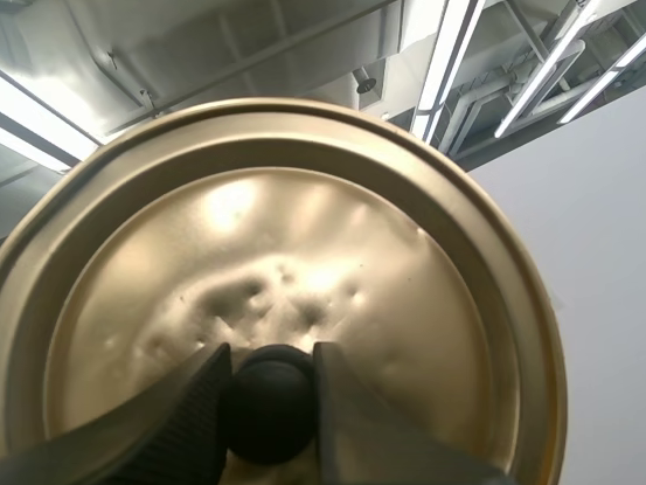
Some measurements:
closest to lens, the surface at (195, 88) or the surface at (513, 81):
the surface at (195, 88)
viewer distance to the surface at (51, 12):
1.66 m
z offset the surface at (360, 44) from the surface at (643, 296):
1.47 m
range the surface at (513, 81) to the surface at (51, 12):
3.29 m
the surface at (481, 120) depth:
4.36 m
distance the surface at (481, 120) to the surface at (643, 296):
3.96 m
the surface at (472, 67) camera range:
3.34 m
